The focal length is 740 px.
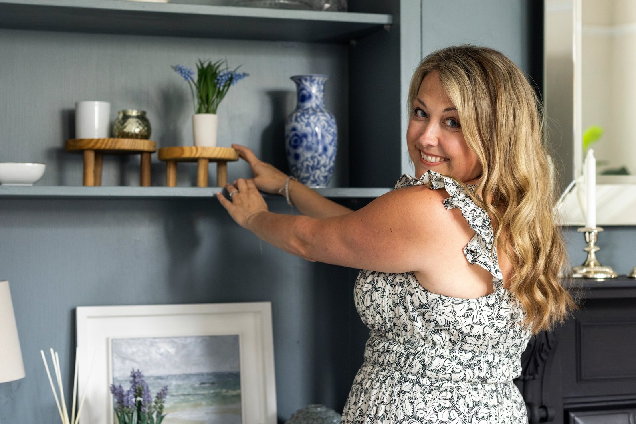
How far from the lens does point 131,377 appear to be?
185cm

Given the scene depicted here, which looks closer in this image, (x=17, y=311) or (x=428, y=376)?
(x=428, y=376)

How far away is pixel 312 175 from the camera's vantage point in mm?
1928

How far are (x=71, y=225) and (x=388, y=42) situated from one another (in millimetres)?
968

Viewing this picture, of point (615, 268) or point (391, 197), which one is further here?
point (615, 268)

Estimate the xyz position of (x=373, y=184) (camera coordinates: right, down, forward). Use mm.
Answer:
(150, -75, 2008)

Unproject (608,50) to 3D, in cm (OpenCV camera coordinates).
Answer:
(81, -45, 205)

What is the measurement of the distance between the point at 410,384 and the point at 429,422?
8 cm

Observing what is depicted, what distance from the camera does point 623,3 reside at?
2069mm

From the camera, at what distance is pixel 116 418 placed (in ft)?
6.30

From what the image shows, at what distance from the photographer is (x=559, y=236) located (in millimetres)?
1454

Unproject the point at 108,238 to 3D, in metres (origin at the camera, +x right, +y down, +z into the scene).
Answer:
(-0.57, 0.07, 2.00)

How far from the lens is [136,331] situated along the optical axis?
1.99 m

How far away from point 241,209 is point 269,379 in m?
0.56

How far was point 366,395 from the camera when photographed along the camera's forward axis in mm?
1468

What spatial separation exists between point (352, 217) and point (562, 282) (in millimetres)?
686

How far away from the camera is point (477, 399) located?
1.42 meters

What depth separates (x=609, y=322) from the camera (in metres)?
1.98

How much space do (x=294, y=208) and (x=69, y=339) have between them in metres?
0.70

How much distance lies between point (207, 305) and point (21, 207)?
55 cm

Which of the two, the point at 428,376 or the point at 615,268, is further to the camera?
the point at 615,268
